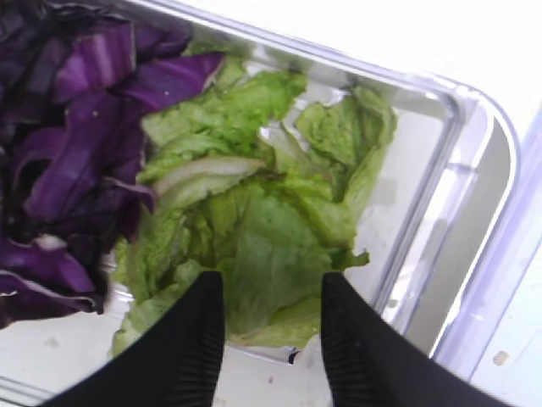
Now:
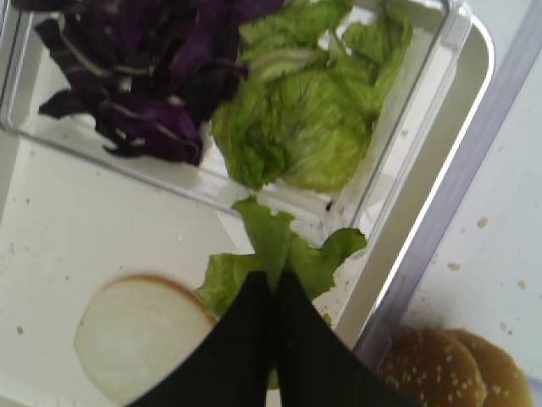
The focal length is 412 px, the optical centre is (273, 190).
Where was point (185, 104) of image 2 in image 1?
[65, 245]
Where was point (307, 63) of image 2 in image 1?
[243, 176]
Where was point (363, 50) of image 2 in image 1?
[325, 145]
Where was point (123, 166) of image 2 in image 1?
hidden
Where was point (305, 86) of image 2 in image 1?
[243, 205]
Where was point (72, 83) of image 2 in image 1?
out of view
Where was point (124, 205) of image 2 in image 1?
[10, 361]
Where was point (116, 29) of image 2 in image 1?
out of view
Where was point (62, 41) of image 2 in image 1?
out of view
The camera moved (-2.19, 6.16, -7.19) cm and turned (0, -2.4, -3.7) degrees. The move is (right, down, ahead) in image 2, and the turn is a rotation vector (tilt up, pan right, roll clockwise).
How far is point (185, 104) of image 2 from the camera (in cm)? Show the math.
Match in image 1: (65, 245)
Lens distortion: small
Corrected for the turn = (65, 245) rotated by (0, 2.4, 3.7) degrees = (83, 231)
Parallax in y = 231 − 104 = 127 px
Pixels from centre = 231 − 190 = 41 px
Depth = (focal length × move down − pixels from centre × move ahead) / parallax = (412 × 6.16 − 41 × (-7.19)) / 127 = (2537.92 − (-294.79)) / 127 = 2832.71 / 127 = 22.3 cm
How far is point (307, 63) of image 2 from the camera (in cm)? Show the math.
Match in image 1: (243, 176)
Lens distortion: small
Corrected for the turn = (243, 176) rotated by (0, 2.4, 3.7) degrees = (261, 175)
Parallax in y = 175 − 63 = 112 px
Pixels from centre = 175 − 190 = -15 px
Depth = (focal length × move down − pixels from centre × move ahead) / parallax = (412 × 6.16 − (-15) × (-7.19)) / 112 = (2537.92 − 107.85) / 112 = 2430.07 / 112 = 21.7 cm
